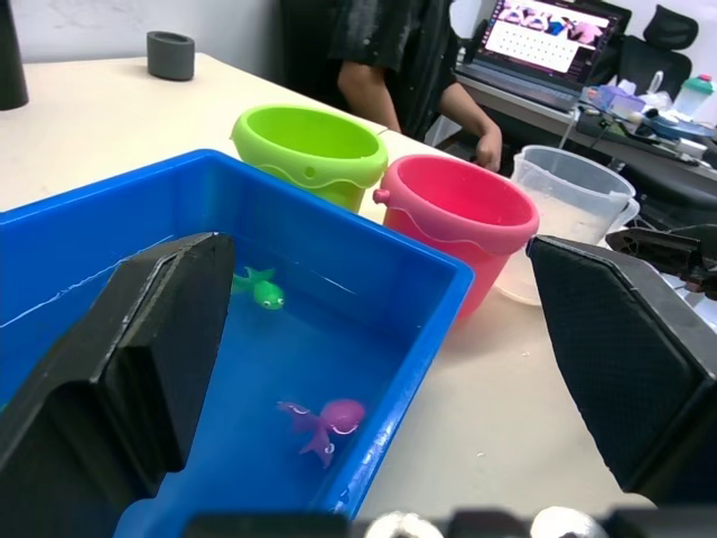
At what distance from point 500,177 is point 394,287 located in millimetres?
161

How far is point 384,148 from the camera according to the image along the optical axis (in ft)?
1.173

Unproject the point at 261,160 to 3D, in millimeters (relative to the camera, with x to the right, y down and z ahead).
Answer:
(-66, -77, 317)

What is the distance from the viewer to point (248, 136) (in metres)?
0.321

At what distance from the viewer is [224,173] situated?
30.8 centimetres

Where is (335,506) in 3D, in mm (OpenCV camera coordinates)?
(-6, 73, 134)

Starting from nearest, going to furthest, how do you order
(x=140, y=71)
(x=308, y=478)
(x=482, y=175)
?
(x=308, y=478) → (x=482, y=175) → (x=140, y=71)

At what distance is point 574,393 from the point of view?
0.081 metres

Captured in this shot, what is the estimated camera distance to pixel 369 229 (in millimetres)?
279

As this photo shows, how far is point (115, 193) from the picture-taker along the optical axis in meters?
0.244

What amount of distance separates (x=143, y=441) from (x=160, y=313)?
0.77 inches

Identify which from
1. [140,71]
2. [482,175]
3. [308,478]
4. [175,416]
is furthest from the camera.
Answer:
[140,71]

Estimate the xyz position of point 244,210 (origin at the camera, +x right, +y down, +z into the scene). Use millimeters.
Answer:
(-78, -41, 317)

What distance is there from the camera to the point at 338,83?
37.26 inches

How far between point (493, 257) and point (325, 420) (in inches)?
6.36

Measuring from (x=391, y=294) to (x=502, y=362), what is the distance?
118mm

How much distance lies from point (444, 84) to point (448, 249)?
888 millimetres

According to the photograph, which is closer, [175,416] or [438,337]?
[175,416]

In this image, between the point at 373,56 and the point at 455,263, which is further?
the point at 373,56

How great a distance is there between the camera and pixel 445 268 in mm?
263

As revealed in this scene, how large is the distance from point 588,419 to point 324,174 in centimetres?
26.4

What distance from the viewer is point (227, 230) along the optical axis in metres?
0.331

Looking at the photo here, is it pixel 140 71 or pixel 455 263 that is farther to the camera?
pixel 140 71
